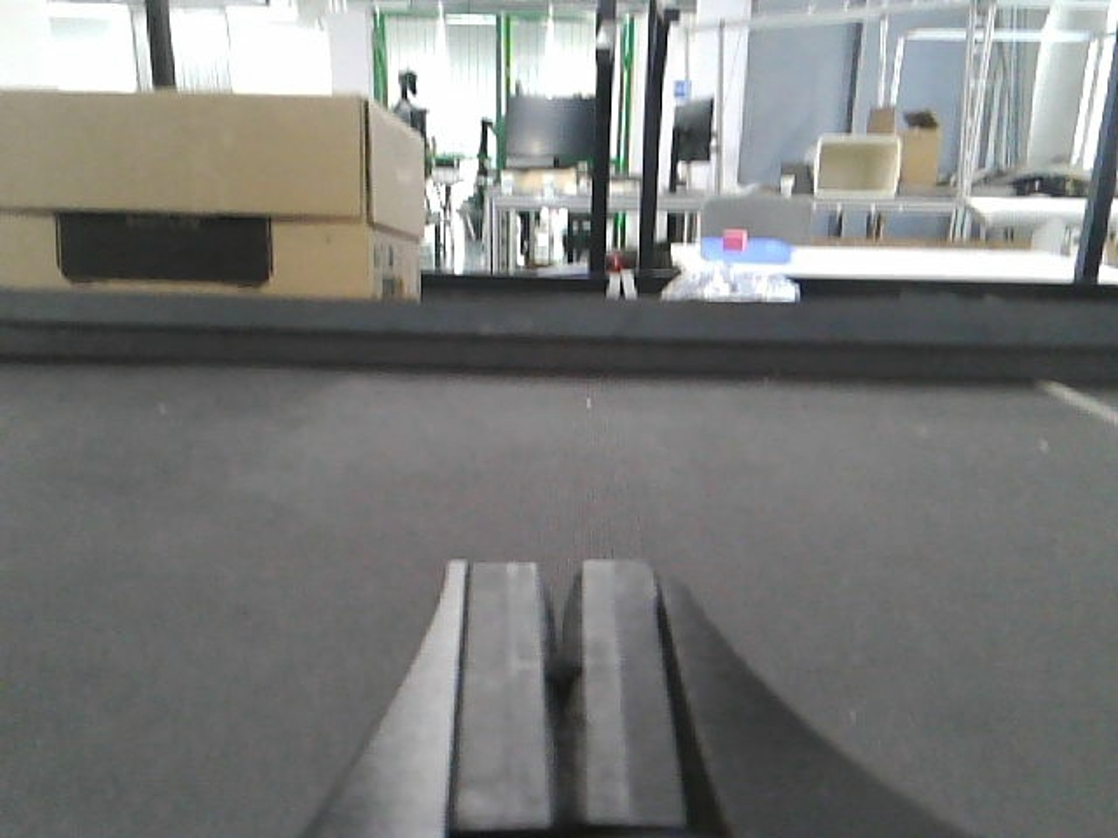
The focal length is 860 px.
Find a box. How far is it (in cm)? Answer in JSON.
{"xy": [161, 191], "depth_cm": 93.3}
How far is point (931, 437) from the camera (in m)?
0.737
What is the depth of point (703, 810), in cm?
7.5
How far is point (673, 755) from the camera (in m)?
0.085
